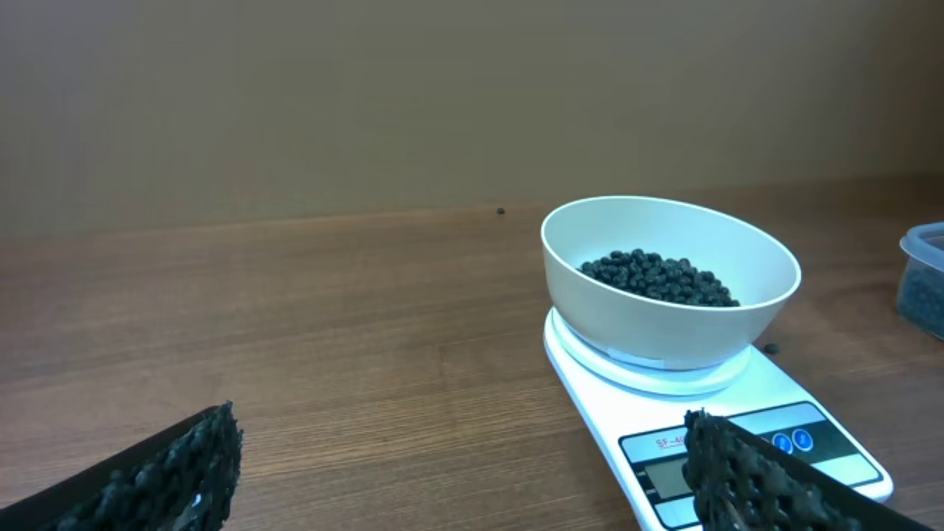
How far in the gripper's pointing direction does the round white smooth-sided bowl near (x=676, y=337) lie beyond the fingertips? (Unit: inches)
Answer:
6.0 inches
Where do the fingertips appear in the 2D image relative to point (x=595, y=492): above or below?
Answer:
Above
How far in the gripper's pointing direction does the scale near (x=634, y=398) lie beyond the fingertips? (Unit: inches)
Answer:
6.5 inches
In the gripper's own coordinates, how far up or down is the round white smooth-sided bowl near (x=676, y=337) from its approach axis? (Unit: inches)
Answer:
3.2 inches down
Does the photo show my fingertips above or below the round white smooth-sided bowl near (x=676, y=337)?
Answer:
Below
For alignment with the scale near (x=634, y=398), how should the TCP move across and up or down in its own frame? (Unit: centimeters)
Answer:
10.2 centimeters to the right, 13.7 centimeters down
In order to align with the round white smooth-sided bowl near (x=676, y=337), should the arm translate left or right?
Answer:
Right
